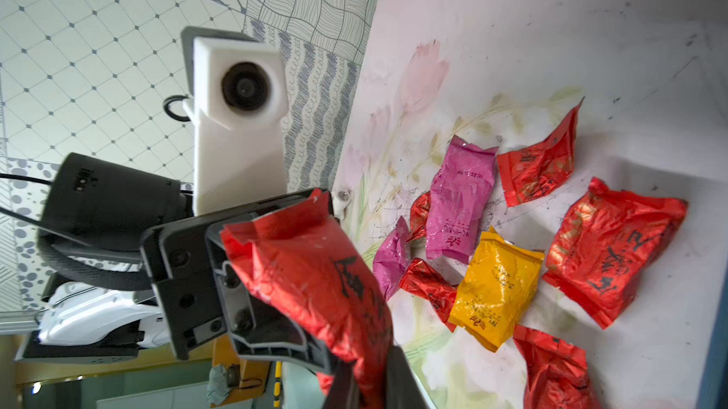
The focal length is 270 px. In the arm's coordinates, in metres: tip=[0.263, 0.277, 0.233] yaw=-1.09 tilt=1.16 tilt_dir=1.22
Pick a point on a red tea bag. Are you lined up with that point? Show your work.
Red tea bag: pixel (560, 397)
Spot straight below the gripper: (607, 326)
Error right in the image ≈ -0.035 m
Error up in the image ≈ -0.050 m
Image right, in the arm's axes = (cos(yaw), sin(yaw)) = (cos(-1.09), sin(-1.09)) = (0.462, -0.887)
Image up, in the arm's axes = (-sin(yaw), cos(yaw)) = (0.887, 0.462)
Move = error right · image right + error up · image up = -0.035 · (0.462, -0.887) + (-0.050) · (0.887, 0.462) = (-0.061, 0.008) m
Target = tip + move = (0.263, 0.277) + (-0.061, 0.008) = (0.202, 0.285) m
Distance to move = √((-0.061)² + 0.008²) = 0.062 m
Lined up (within 0.02 m)? 0.062 ≥ 0.02, so no
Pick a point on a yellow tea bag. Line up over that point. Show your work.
Yellow tea bag: pixel (495, 290)
Spot straight below the gripper: (607, 326)
Error right in the image ≈ -0.074 m
Error up in the image ≈ 0.025 m
Image right, in the arm's axes = (cos(yaw), sin(yaw)) = (cos(-1.09), sin(-1.09)) = (0.462, -0.887)
Image up, in the arm's axes = (-sin(yaw), cos(yaw)) = (0.887, 0.462)
Move = error right · image right + error up · image up = -0.074 · (0.462, -0.887) + 0.025 · (0.887, 0.462) = (-0.012, 0.077) m
Target = tip + move = (0.263, 0.277) + (-0.012, 0.077) = (0.251, 0.354) m
Distance to move = √((-0.012)² + 0.077²) = 0.078 m
Lined up before the move (within 0.02 m)? 0.078 ≥ 0.02, so no
